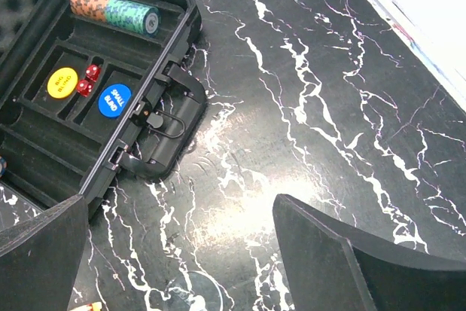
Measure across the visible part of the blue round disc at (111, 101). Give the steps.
Physical size: about 4.8 cm
Edge pixels: (104, 115), (122, 84)
Apparent size = sqrt((122 - 104)^2 + (115 - 84)^2) = 36 px
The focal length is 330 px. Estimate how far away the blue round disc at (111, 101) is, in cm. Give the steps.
Distance from the camera = focal length * physical size / apparent size = 330 * 4.8 / 36 = 44.0 cm
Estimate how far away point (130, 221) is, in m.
0.393
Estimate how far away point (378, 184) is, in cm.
33.2
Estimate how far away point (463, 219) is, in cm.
30.4
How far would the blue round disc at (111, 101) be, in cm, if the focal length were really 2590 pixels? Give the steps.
Distance from the camera = focal length * physical size / apparent size = 2590 * 4.8 / 36 = 345.3 cm
